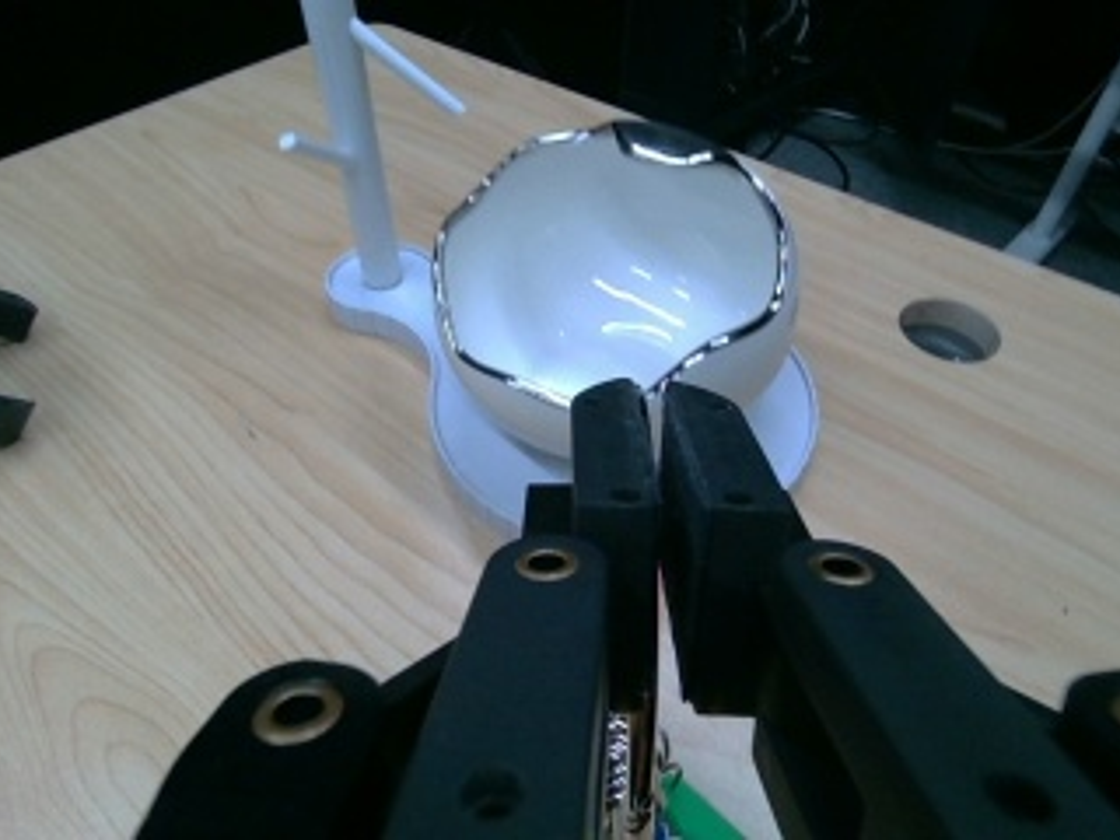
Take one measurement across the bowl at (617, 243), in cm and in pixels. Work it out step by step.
Physical size ≈ 12.8 cm
Opposite edges: (438, 331), (787, 228)
Apparent size = sqrt((787 - 438)^2 + (331 - 228)^2) = 364 px
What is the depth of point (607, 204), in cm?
32.2
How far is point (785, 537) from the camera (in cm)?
7.8
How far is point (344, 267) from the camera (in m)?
0.394
